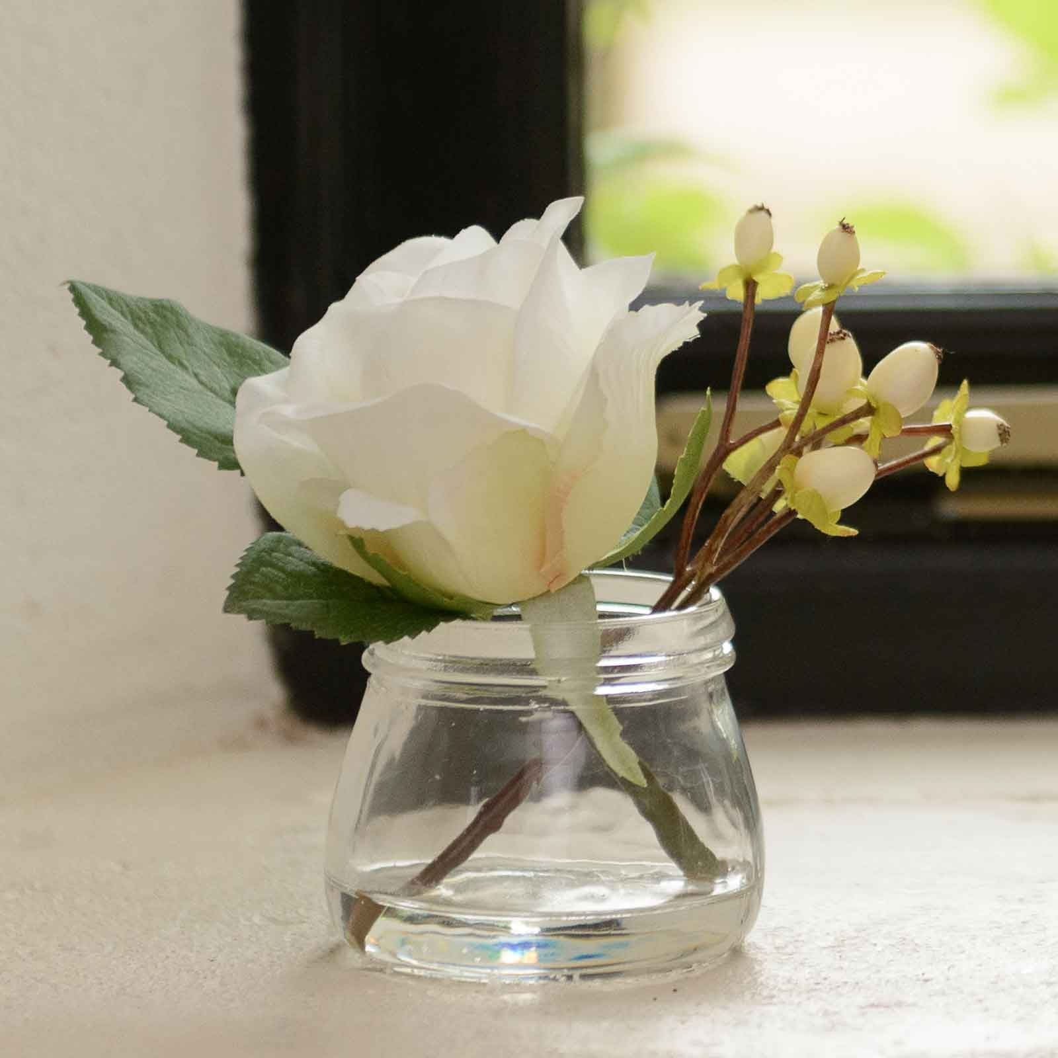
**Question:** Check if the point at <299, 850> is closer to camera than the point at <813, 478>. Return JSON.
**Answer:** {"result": false}

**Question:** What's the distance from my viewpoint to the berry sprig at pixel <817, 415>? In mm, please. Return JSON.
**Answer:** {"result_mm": 458}

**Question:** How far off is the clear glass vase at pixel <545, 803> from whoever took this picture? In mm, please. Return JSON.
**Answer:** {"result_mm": 450}

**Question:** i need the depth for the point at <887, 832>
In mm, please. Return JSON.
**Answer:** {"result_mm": 589}

